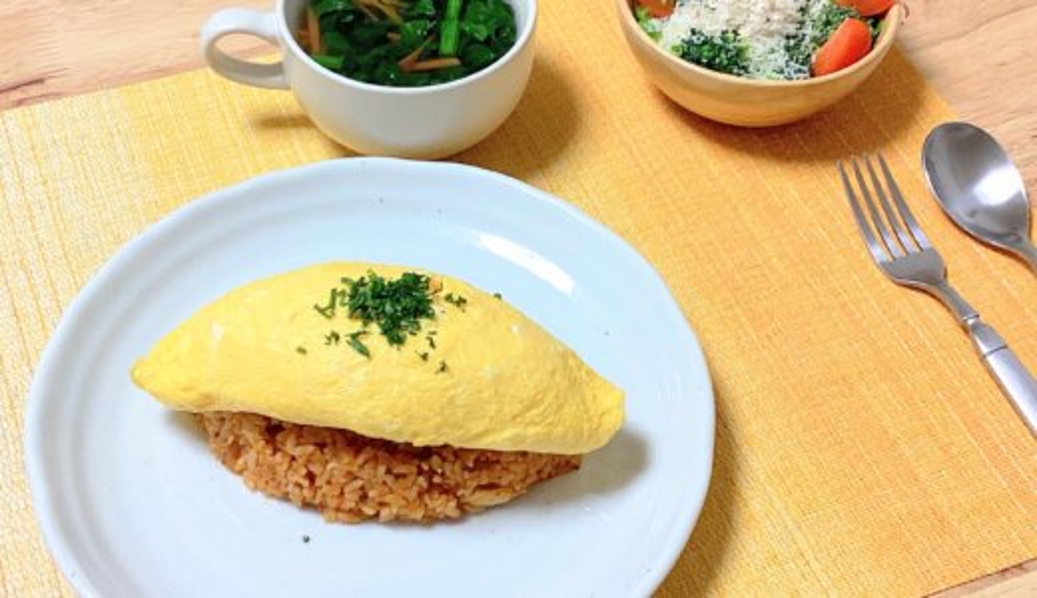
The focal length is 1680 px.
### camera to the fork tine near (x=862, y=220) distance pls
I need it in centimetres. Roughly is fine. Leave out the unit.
69

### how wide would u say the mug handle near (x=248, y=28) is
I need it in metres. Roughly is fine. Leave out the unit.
0.03

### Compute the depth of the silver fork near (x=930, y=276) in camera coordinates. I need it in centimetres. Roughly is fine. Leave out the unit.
67

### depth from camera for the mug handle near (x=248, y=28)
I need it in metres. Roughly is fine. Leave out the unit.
0.68

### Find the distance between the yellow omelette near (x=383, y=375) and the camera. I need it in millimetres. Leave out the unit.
572

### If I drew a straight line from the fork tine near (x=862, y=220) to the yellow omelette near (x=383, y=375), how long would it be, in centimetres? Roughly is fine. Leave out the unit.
23

